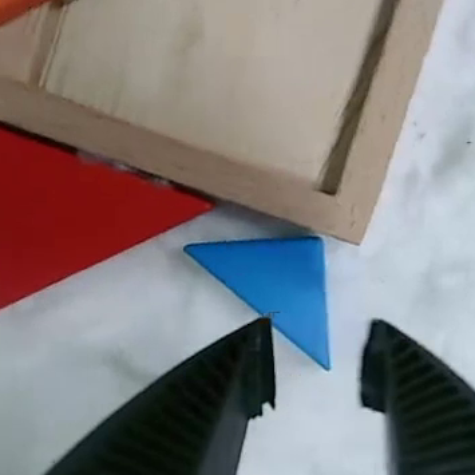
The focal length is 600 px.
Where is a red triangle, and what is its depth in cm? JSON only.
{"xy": [3, 209], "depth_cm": 14.5}
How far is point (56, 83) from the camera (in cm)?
14.5
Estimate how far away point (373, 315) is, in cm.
15.7
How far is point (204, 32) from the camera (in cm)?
14.5
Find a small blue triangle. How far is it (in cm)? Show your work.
Position in the image: (280, 284)
Edge pixels: (254, 311), (317, 236)
Size in pixels = sqrt((317 - 254)^2 + (311 - 236)^2) = 98 px
Actual size: about 2.5 cm
Depth = focal length * actual size / size in pixels = 600 * 2.5 / 98 = 15.3 cm
